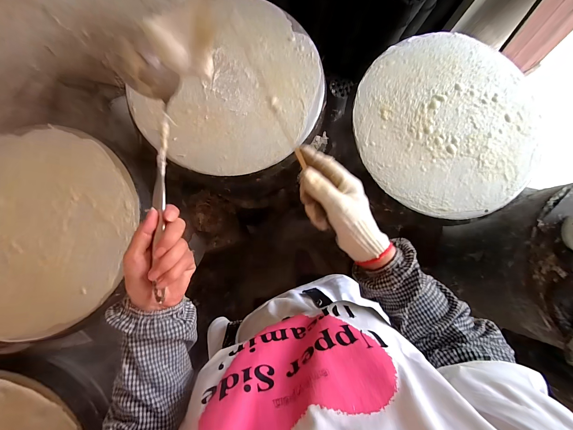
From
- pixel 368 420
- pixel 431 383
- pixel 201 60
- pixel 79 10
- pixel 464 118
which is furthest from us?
pixel 79 10

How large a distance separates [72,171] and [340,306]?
1.792ft

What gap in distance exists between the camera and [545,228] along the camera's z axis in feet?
1.77

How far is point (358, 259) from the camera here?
355mm

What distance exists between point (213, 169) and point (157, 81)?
0.17 meters

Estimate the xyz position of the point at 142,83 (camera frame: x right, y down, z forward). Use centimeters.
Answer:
(-20.6, -18.7, 37.6)

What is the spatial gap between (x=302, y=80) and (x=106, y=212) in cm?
46.6

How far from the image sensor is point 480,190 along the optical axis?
533mm

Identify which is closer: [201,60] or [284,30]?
[201,60]

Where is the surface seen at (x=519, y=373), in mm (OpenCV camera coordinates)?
(233, 159, 264)

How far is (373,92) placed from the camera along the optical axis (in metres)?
0.55

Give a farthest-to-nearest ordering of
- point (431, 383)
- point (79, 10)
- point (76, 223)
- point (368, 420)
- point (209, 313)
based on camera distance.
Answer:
point (209, 313)
point (79, 10)
point (76, 223)
point (431, 383)
point (368, 420)

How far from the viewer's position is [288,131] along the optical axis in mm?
533

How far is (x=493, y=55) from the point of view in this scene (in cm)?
57.5

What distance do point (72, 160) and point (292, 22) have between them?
527 mm

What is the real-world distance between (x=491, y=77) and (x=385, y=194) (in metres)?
0.35

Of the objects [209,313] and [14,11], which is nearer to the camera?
[14,11]

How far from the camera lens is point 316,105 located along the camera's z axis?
1.790 ft

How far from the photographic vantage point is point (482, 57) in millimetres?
571

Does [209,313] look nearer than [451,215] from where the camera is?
No

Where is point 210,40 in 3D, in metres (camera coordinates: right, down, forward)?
(-0.097, -0.221, 0.333)

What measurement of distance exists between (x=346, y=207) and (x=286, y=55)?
40.5cm

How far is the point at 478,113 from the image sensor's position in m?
0.55
